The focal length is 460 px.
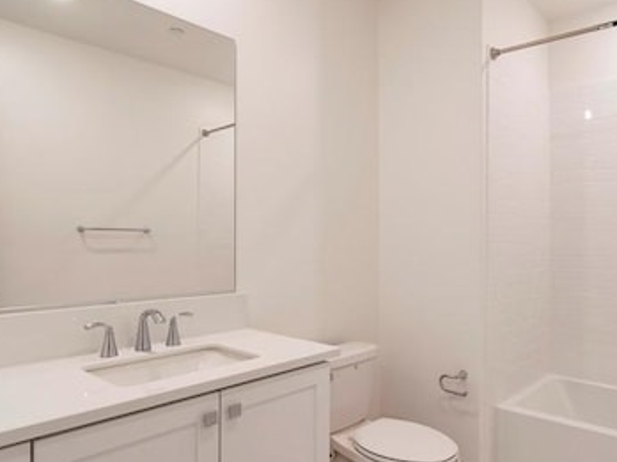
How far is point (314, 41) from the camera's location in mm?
2273

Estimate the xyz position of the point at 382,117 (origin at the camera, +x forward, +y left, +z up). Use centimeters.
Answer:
(254, -42, 62)

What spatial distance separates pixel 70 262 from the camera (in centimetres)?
162

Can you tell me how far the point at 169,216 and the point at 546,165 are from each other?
2.13 meters

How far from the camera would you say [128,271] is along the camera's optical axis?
1720mm

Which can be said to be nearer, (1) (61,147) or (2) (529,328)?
(1) (61,147)

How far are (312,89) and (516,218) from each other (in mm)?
1233

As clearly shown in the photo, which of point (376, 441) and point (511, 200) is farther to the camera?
point (511, 200)

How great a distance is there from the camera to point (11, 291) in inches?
59.7

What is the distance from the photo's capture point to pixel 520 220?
2350 millimetres

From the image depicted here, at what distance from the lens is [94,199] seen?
1.68 m

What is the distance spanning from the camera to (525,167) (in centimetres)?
241

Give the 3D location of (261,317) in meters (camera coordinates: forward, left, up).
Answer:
(2.02, 0.18, -0.37)

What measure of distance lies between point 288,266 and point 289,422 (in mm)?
823

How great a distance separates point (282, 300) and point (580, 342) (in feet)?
5.87

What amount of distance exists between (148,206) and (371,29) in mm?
1566

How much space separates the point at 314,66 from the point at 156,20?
72 centimetres

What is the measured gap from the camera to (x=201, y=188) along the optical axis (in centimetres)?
189

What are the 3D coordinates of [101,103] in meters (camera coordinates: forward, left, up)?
(1.71, 0.65, 0.41)

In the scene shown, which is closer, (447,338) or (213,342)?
(213,342)

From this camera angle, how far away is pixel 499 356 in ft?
6.99
